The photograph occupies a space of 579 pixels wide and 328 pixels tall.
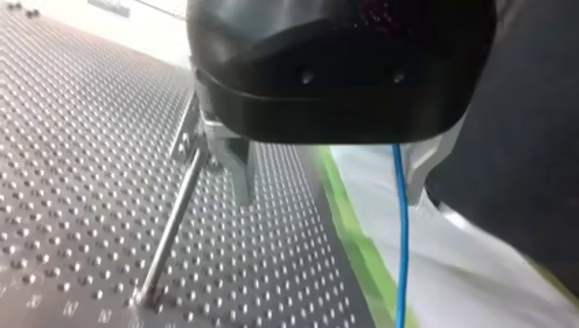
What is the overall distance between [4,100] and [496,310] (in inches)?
23.49

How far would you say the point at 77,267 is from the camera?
27.8 cm

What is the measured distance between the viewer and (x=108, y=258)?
297 mm

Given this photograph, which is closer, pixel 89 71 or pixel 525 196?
pixel 89 71

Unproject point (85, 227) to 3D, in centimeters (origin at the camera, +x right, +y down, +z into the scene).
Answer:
(-15.8, 3.8, 31.5)

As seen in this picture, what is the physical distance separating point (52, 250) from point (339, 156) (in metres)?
0.56

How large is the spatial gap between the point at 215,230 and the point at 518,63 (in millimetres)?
682

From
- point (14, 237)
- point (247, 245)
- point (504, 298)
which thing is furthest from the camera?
point (504, 298)

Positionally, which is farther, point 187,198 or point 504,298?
point 504,298

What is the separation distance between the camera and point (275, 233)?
0.43 metres

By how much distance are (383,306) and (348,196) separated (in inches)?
9.53

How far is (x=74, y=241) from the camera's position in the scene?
29.8cm

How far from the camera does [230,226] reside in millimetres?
402

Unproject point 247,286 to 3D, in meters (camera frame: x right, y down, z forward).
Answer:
(-0.038, 0.089, 0.336)

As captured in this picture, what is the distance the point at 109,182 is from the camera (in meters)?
0.38

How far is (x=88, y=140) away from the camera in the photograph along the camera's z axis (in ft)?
1.42

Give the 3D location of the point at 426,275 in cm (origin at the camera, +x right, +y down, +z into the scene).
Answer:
(15.9, 11.8, 49.9)

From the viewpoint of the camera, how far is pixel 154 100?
0.62 metres

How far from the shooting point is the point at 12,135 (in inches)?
14.93

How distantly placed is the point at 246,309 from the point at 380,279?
17.9cm

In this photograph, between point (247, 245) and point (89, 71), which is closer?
point (247, 245)

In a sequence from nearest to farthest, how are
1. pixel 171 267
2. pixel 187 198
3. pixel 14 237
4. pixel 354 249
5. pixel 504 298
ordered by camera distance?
pixel 187 198 → pixel 14 237 → pixel 171 267 → pixel 354 249 → pixel 504 298

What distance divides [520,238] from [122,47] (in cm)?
82.8
